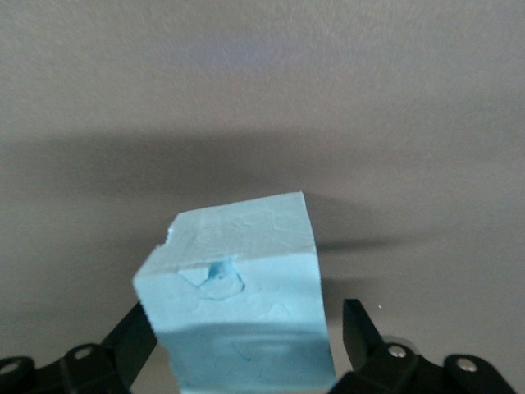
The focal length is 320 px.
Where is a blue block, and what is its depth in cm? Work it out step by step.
Location: (228, 291)
Opposite edges: (147, 315), (321, 289)
Apparent size = sqrt((321 - 147)^2 + (315 - 289)^2) = 176 px
Real size: about 5.6 cm
Depth = focal length * real size / apparent size = 320 * 5.6 / 176 = 10.2 cm
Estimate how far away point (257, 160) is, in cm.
14.3
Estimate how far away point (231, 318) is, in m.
0.10
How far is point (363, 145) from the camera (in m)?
0.14
